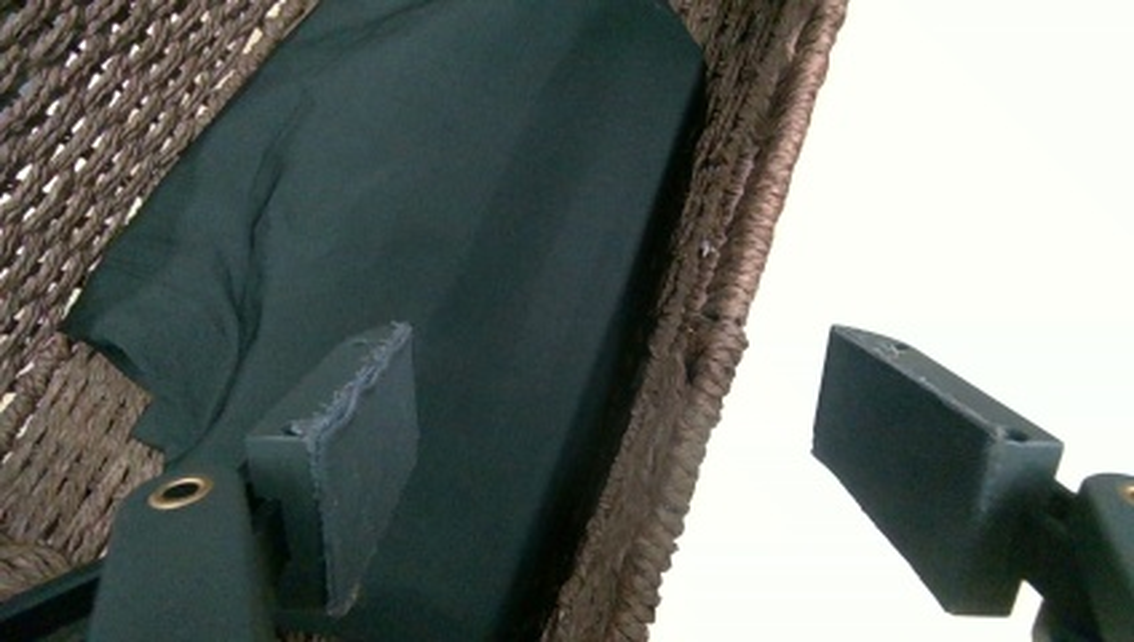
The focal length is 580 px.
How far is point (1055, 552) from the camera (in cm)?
6.3
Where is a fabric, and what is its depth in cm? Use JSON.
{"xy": [418, 180], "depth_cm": 22.3}
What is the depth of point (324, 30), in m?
0.259
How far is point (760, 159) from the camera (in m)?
0.154
